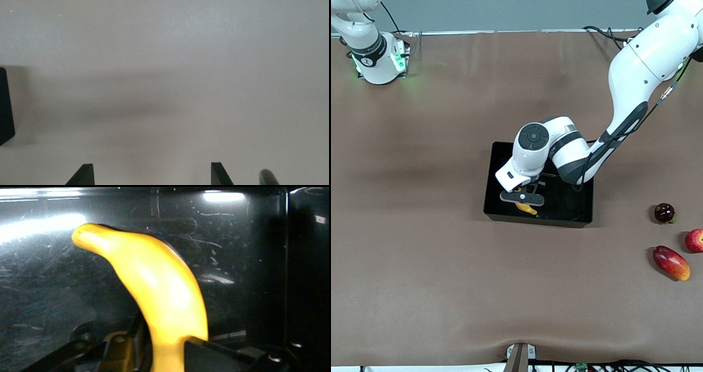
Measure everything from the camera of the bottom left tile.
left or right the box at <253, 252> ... right
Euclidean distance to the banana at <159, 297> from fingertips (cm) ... 6.1
